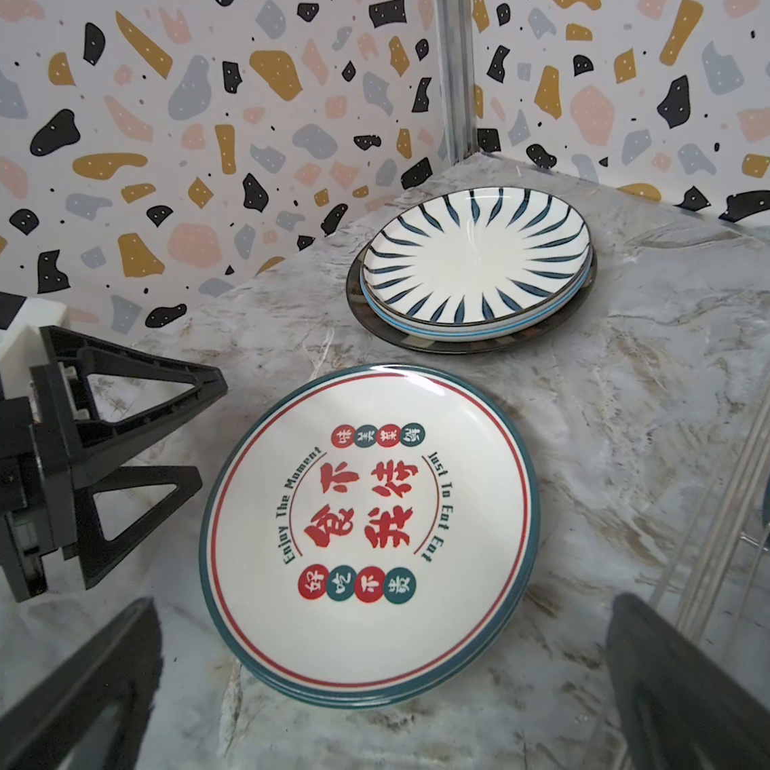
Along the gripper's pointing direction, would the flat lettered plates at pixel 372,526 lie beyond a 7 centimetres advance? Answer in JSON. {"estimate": true}
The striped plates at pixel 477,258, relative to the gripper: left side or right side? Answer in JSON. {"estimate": "right"}
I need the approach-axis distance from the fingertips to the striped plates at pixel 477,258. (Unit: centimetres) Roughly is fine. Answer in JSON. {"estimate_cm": 35}
